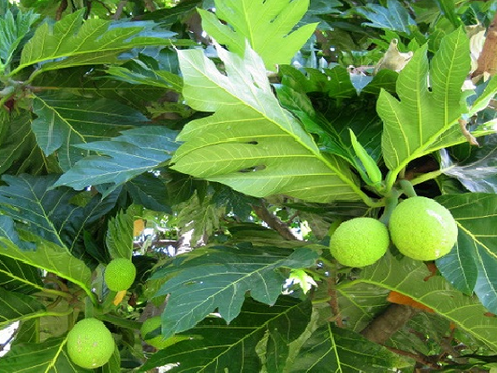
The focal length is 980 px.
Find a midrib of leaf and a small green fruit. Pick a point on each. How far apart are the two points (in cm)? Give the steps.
Midrib of leaf: pixel (285, 130), depth ≈ 157.4 cm
Small green fruit: pixel (422, 228), depth ≈ 152.3 cm
Offset in the image plane ≈ 26.3 cm
Depth offset = 157.4 − 152.3 = 5.1 cm
Distance = √(offset in the image plane² + depth offset²) = √(26.3² + 5.1²) = 26.8 cm
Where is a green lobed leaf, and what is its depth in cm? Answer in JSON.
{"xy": [253, 135], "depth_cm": 159.3}
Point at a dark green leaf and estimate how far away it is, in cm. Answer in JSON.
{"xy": [224, 281], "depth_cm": 166.1}
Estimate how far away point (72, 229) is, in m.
2.170
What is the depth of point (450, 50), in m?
1.533
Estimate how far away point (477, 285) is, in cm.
162.8
